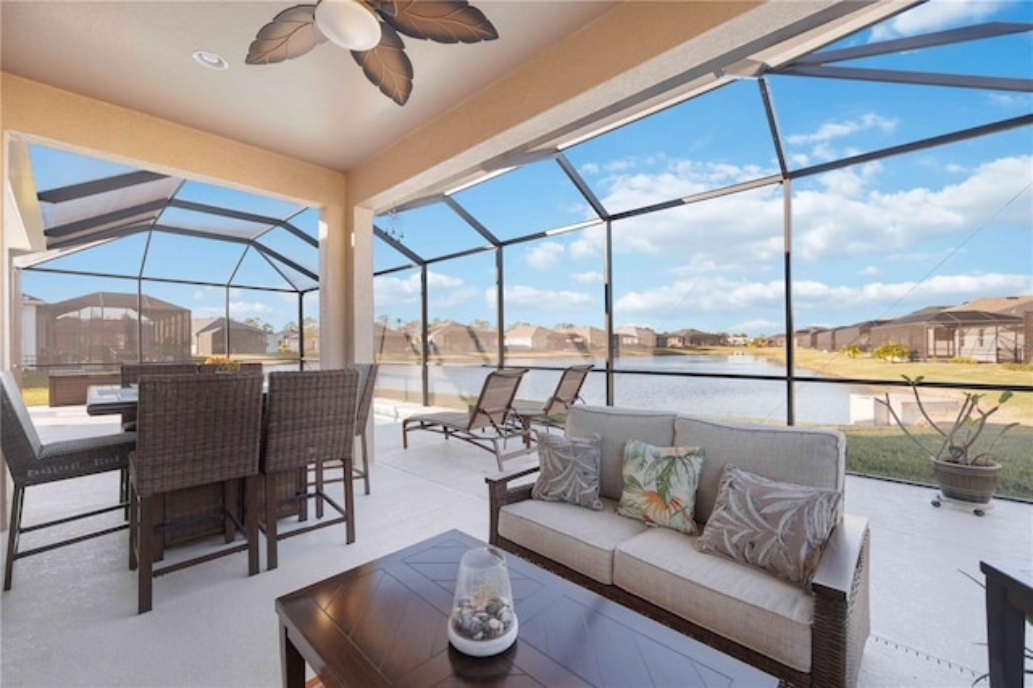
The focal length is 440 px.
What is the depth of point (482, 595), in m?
1.213
